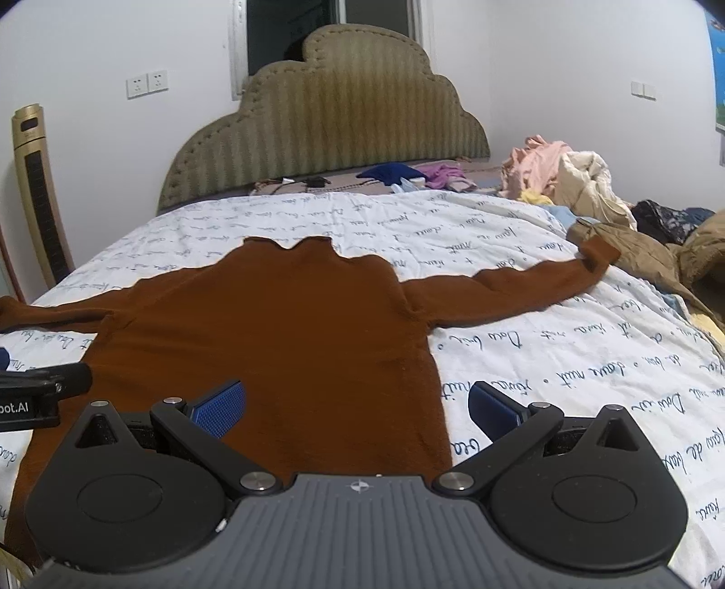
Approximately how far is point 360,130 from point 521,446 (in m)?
1.666

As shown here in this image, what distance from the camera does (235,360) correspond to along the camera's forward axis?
0.300 m

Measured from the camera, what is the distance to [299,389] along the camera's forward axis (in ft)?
0.885

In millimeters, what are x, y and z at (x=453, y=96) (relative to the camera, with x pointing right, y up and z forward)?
(547, 1296, 1735)

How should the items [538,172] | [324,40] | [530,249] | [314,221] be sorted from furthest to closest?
[324,40], [538,172], [314,221], [530,249]

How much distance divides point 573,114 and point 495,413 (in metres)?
2.180

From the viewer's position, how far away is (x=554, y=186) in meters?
0.880

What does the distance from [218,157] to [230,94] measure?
0.930 feet

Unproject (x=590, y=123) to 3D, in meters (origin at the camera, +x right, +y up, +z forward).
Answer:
(1.320, 1.063, 1.409)

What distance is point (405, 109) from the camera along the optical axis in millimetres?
1574

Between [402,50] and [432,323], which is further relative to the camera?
[402,50]

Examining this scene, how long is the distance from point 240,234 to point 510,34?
2.281m

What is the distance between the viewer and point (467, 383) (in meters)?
0.272

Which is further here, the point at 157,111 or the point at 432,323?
the point at 157,111

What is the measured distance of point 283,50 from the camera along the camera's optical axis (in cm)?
116.9

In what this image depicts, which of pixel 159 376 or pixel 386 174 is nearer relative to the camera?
pixel 159 376

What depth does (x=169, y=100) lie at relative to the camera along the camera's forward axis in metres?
0.948

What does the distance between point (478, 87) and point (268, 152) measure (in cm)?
154.6

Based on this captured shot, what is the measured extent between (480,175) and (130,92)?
5.145ft

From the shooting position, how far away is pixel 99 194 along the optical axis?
924 millimetres

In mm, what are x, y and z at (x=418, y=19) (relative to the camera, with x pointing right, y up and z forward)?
(303, 1638, 1382)

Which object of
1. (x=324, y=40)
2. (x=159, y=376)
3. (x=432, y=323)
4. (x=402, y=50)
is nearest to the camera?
(x=159, y=376)

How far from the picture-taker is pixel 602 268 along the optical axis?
0.374 meters
